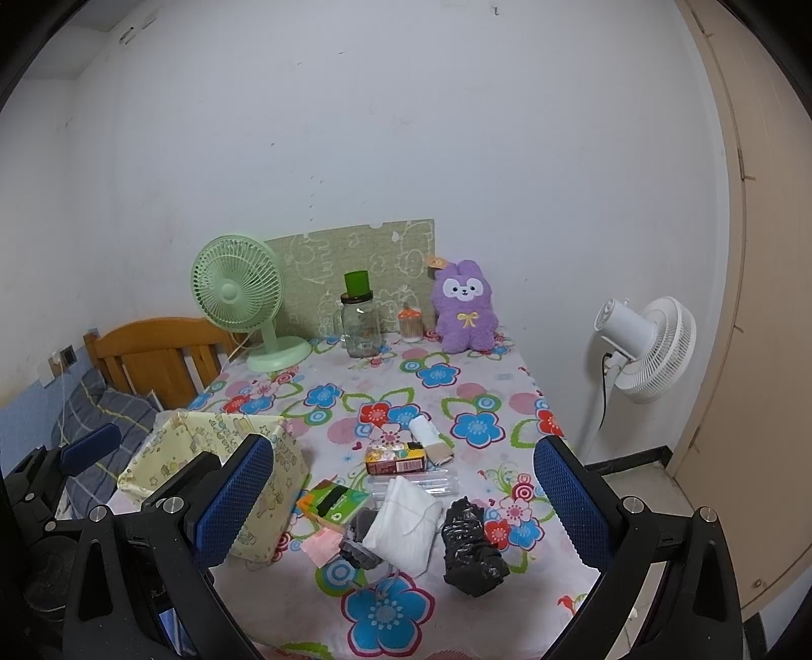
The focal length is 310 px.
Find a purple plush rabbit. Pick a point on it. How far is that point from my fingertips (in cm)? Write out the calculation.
Where the fingertips would meet: pixel (406, 434), depth ≈ 12.9 cm
Purple plush rabbit: pixel (465, 307), depth ≈ 65.8 cm
Ahead = object depth - fingertip depth = 65.8 - 12.9 = 52.9 cm
Right of the fingertips ≈ 13.0 cm
Down from the fingertips ≈ -12.3 cm
Total distance = √(ahead² + right² + down²) = √(52.9² + 13.0² + (-12.3)²) = 55.8 cm
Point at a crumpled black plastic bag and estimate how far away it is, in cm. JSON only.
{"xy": [471, 550], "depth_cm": 24.2}
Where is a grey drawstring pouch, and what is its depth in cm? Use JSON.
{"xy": [369, 541], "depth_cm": 22.8}
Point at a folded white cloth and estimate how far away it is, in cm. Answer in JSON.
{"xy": [403, 525], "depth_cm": 25.3}
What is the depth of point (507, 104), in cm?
56.0
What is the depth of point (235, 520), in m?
0.075
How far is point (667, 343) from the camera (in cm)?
52.0
